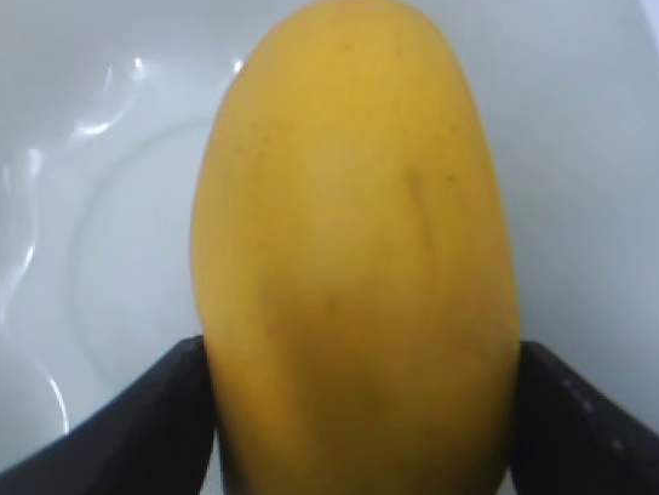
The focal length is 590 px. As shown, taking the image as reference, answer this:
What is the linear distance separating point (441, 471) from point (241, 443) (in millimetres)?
32

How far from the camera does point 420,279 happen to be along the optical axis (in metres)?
0.085

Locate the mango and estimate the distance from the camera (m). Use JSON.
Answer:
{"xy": [357, 234], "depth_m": 0.085}

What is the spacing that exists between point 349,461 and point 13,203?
0.417 feet

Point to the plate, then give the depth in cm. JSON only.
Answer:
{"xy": [92, 151], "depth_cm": 17.5}

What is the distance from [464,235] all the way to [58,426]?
0.130m

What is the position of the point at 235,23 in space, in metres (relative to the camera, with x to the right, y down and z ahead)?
(-0.027, -0.064, 0.169)

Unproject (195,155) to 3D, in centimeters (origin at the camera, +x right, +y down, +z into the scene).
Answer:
(-3.9, -2.7, 17.6)

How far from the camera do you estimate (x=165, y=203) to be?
0.175 metres

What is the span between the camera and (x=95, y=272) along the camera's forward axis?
0.175m

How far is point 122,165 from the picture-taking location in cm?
17.7

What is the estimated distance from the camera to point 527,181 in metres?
0.166

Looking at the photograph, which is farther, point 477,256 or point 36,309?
point 36,309

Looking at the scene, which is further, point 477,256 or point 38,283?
point 38,283

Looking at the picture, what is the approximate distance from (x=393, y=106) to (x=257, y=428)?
0.054 metres

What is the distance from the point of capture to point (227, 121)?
10.0 centimetres

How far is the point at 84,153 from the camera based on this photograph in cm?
17.5

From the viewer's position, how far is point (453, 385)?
0.089 metres
